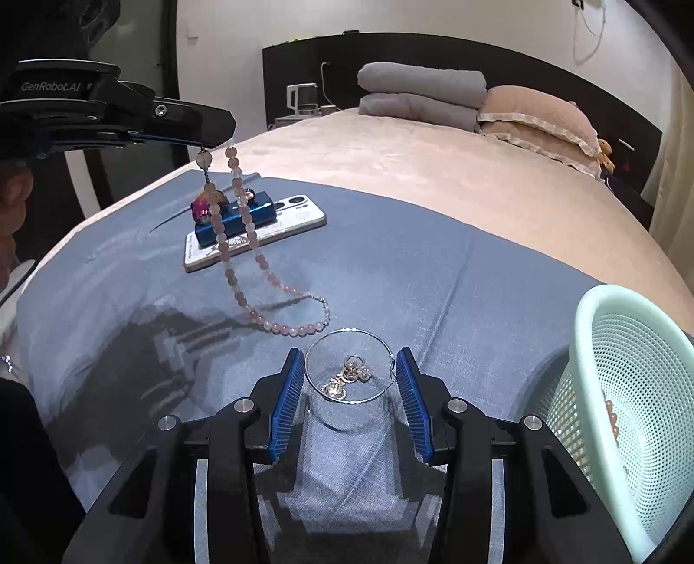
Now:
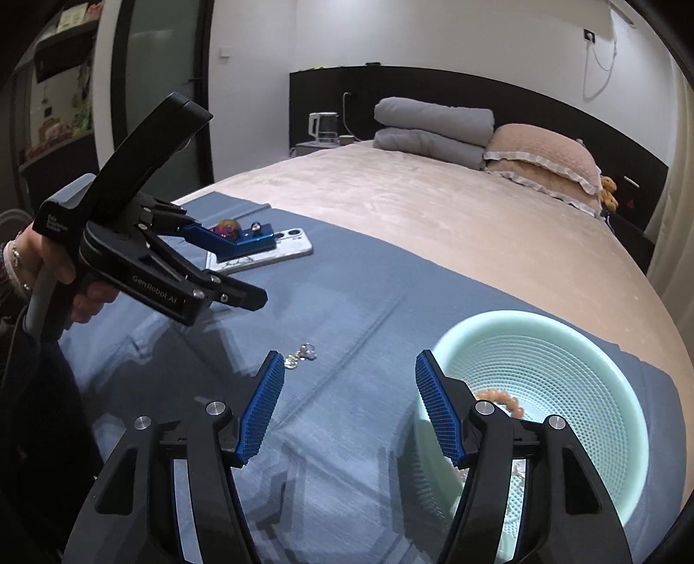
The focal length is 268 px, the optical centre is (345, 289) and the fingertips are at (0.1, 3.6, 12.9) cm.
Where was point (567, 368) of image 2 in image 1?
[650, 348]
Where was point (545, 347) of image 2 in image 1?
[637, 328]
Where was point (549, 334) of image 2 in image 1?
[641, 313]
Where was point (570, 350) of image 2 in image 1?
[656, 329]
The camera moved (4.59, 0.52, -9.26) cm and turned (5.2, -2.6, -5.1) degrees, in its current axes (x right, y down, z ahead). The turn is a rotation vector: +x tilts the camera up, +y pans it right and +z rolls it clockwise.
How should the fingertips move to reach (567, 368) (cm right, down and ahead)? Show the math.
Match in image 1: (650, 348)
Lens distortion: too large to triangulate
Depth by eye ≈ 17.5 cm
Right of the camera ≈ 20.4 cm
Down from the camera ≈ 7.3 cm
Offset = (right, down, depth) - fingertips = (20.4, 7.3, 17.5) - (0.1, 3.6, 12.9) = (20.3, 3.7, 4.6) cm
Would closing now pinch that exact spot? no
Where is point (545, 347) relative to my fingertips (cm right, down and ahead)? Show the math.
Match in image 1: (637, 328)
Lens distortion: too large to triangulate
Depth by eye ≈ 18.9 cm
Right of the camera ≈ 18.2 cm
Down from the camera ≈ 5.3 cm
Offset = (right, down, depth) - fingertips = (18.2, 5.3, 18.9) - (0.1, 3.6, 12.9) = (18.1, 1.7, 6.0) cm
Would closing now pinch that exact spot? no
